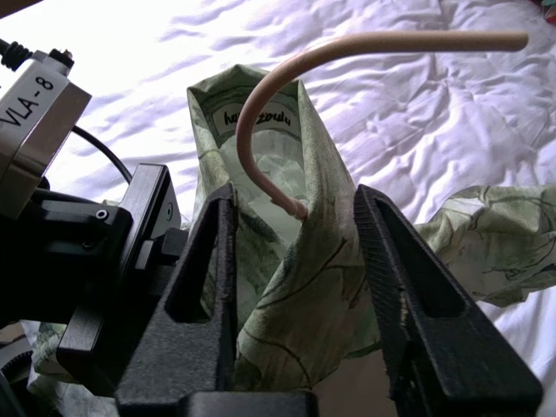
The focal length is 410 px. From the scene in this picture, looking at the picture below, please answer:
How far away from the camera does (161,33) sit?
2.190ft

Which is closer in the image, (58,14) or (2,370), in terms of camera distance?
(2,370)

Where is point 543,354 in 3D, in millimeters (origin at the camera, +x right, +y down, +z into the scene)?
(337, 186, 516)

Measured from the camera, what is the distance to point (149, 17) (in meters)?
0.676

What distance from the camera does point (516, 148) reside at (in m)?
0.631

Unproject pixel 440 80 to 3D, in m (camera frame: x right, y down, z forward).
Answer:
(0.267, -0.212, 0.674)

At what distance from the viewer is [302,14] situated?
704 millimetres

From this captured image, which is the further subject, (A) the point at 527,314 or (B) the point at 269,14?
(B) the point at 269,14

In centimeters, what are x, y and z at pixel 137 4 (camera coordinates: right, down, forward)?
(-24.2, -35.1, 68.4)

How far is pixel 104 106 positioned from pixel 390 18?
19.96 inches

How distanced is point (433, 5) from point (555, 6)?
198 millimetres

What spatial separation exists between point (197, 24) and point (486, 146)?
0.510m

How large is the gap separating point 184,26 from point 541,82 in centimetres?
60.9

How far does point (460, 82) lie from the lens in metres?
0.676

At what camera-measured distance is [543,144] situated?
0.638m

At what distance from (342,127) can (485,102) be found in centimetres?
24.5

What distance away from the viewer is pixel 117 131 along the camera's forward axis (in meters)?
0.600

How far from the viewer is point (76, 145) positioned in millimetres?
590

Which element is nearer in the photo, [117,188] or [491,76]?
[117,188]

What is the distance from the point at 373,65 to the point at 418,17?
143 mm

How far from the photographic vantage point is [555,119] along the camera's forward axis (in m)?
0.658
